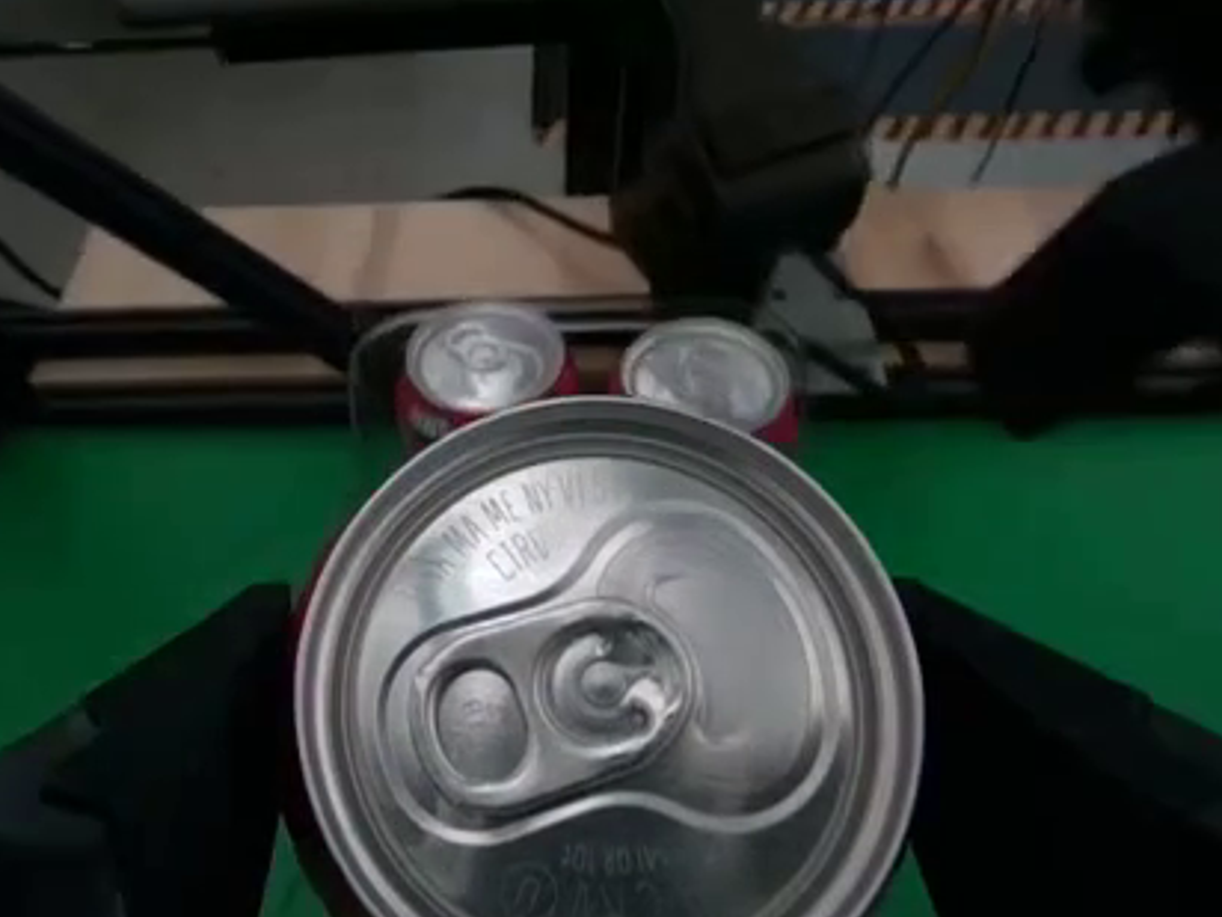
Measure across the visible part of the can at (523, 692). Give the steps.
Real size ≈ 5.7 cm
Endpoints: (295, 692), (917, 692)
Size in the image = 917 - 295 = 622 px
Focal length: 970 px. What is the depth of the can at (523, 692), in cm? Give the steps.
Distance = focal length × real size / size in the image = 970 × 5.7 / 622 = 8.9 cm
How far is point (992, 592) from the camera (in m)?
0.421
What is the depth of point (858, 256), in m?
0.565
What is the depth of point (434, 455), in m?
0.095
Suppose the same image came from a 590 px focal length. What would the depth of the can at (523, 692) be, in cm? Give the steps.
Distance = focal length × real size / size in the image = 590 × 5.7 / 622 = 5.4 cm
